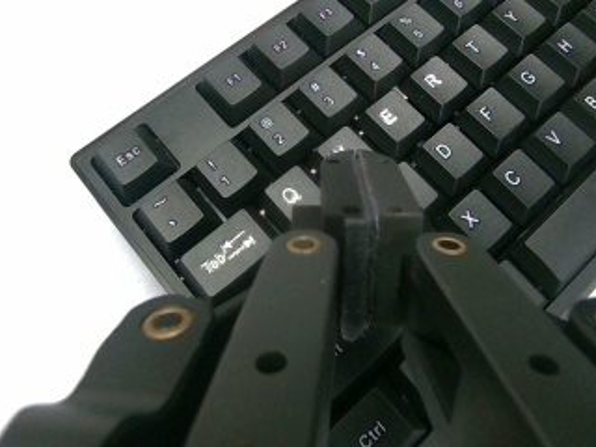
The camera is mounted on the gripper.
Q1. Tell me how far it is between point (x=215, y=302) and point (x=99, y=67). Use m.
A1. 0.105

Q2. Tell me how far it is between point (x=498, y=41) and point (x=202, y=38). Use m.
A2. 0.105

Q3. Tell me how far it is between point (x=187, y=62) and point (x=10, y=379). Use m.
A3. 0.116

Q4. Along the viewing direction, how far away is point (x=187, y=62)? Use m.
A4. 0.152

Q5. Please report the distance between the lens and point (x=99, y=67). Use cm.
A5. 15.2

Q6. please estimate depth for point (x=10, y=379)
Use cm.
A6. 12.0

